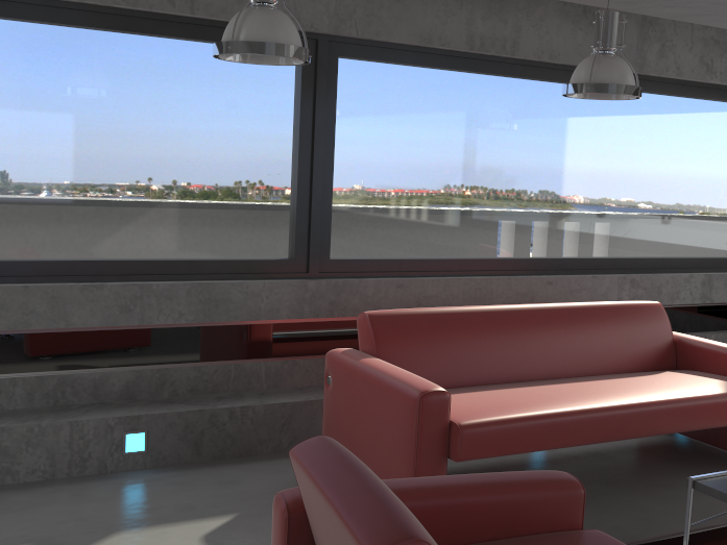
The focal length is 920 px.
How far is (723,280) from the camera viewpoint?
738 centimetres

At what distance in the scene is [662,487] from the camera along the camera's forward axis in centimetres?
505

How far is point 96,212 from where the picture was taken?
5.20 m

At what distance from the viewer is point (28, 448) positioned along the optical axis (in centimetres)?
473

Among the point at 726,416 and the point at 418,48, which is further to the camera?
the point at 418,48

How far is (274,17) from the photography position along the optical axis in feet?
11.9

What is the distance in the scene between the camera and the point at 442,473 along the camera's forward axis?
14.2 feet

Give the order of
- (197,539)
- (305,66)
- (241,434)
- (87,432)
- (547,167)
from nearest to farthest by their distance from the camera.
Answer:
(197,539)
(87,432)
(241,434)
(305,66)
(547,167)

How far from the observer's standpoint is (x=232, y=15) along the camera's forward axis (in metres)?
5.26

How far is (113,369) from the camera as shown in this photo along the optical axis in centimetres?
520

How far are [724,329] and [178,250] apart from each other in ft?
14.9

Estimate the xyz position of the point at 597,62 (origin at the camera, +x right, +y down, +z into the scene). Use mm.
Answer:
(1134, -1022, 4453)

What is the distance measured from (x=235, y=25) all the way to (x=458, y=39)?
106 inches

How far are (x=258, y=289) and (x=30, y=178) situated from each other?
1.40m

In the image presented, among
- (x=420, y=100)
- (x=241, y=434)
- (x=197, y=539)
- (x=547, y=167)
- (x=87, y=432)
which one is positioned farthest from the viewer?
(x=547, y=167)

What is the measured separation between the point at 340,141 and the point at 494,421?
225 centimetres

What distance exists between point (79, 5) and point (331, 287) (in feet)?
7.04

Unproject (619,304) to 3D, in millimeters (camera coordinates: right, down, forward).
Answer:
(1647, 208, 5908)

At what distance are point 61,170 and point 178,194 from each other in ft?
2.17

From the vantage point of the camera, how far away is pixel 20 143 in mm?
4973

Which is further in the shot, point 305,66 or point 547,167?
point 547,167

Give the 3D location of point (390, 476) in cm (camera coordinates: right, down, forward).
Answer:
(13, 98, 444)

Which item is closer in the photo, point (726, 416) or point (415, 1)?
point (726, 416)
